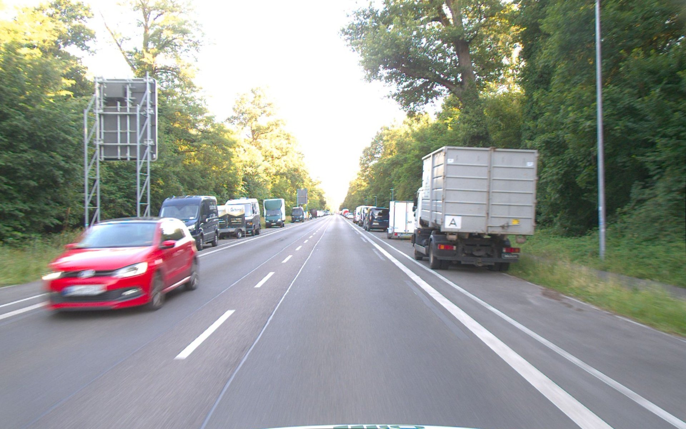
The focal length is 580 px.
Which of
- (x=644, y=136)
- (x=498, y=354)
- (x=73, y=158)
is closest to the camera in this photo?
(x=498, y=354)

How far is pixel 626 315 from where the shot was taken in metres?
9.49

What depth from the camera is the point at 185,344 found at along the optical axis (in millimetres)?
6919

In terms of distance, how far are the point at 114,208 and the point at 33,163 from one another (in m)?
12.2

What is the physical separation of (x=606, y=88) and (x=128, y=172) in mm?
29060

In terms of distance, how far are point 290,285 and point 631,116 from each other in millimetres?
15372

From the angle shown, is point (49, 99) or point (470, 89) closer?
point (49, 99)

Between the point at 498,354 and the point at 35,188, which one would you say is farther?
the point at 35,188

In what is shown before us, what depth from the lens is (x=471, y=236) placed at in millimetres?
17167

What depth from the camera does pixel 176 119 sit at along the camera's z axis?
49424mm

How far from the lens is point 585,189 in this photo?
85.7ft

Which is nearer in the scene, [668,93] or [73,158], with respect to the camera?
[668,93]

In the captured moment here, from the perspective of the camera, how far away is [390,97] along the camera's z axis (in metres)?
37.8

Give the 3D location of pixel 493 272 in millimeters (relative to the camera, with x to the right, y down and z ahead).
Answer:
(4045, 1627, 16070)

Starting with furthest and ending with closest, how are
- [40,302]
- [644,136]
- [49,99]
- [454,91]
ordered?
1. [454,91]
2. [49,99]
3. [644,136]
4. [40,302]

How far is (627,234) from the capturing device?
1870 centimetres

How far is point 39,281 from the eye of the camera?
49.4 feet

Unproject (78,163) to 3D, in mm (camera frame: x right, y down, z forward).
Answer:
(-12036, -2006, 25693)

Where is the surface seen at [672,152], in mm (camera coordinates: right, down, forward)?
(9979, -1720, 17783)

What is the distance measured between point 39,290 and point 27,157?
1143cm

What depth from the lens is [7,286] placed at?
46.0 ft

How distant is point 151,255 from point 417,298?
15.8ft

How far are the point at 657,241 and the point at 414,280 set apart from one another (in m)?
9.06
